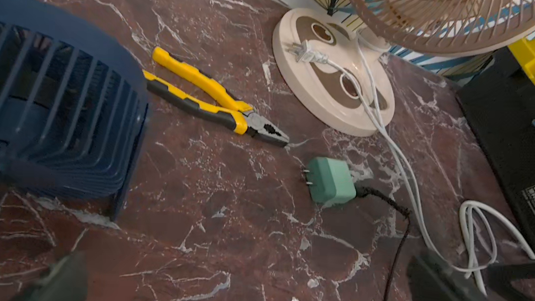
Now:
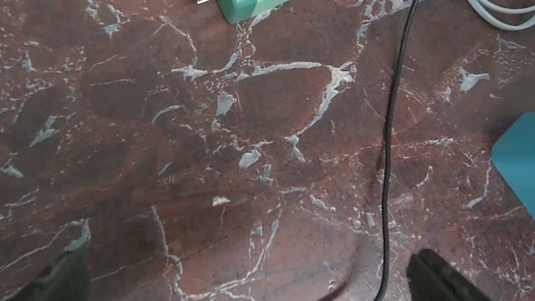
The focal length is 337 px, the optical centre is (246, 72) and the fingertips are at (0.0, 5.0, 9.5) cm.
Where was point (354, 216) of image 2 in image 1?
out of view
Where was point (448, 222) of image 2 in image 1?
out of view
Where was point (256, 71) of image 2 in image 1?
[321, 234]
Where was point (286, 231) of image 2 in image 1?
out of view
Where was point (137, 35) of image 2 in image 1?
[269, 185]
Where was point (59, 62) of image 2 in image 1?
[232, 180]
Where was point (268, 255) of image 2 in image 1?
out of view
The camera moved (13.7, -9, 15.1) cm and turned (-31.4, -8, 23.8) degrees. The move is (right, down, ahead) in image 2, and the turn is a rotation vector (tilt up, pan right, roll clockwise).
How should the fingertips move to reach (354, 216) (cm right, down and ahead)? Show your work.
In image 1: out of view, so can't triangulate
Depth ≈ 18.7 cm
Right of the camera ≈ 6.0 cm
Down from the camera ≈ 7.5 cm
Offset = (right, down, depth) − fingertips = (6.0, 7.5, 18.7) − (0.0, 5.0, 9.5) = (6.0, 2.5, 9.2) cm
Between the fingers? no
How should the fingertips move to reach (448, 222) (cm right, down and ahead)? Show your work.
In image 1: out of view, so can't triangulate
Depth ≈ 19.5 cm
Right of the camera ≈ 11.7 cm
Down from the camera ≈ 8.1 cm
Offset = (right, down, depth) − fingertips = (11.7, 8.1, 19.5) − (0.0, 5.0, 9.5) = (11.7, 3.1, 10.0) cm
Between the fingers? no
